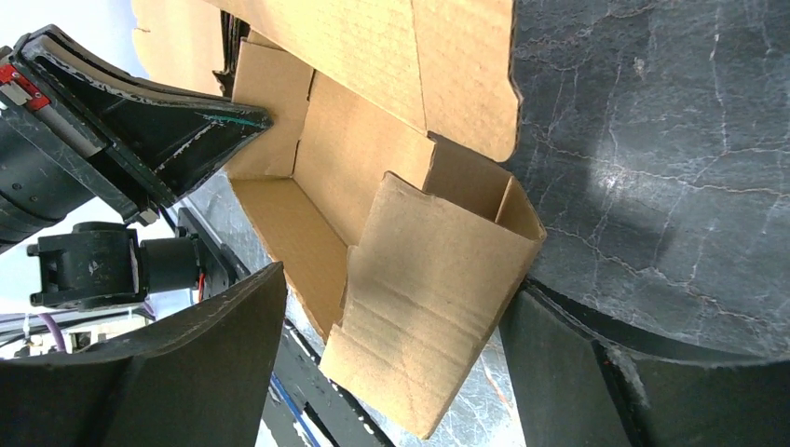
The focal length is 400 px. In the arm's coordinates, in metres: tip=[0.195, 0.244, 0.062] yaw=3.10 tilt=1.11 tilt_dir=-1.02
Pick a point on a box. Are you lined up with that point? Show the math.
Box: pixel (390, 214)
Going straight down, the gripper lands at: (388, 270)
Gap right in the picture ≈ 0.020 m
Gap up in the picture ≈ 0.021 m
Picture right, in the arm's axes = (cos(yaw), sin(yaw)) = (cos(3.10), sin(3.10)) = (-0.999, 0.042)
Picture up, in the arm's axes = (-sin(yaw), cos(yaw)) = (-0.042, -0.999)
Move = gap right × picture right + gap up × picture up = 0.020 × (-0.999, 0.042) + 0.021 × (-0.042, -0.999) = (-0.021, -0.020) m
Target = tip + move = (0.195, 0.244) + (-0.021, -0.020) = (0.174, 0.224) m
Distance to move = √((-0.021)² + (-0.020)²) = 0.029 m
Lined up (within 0.02 m)? 0.029 ≥ 0.02, so no
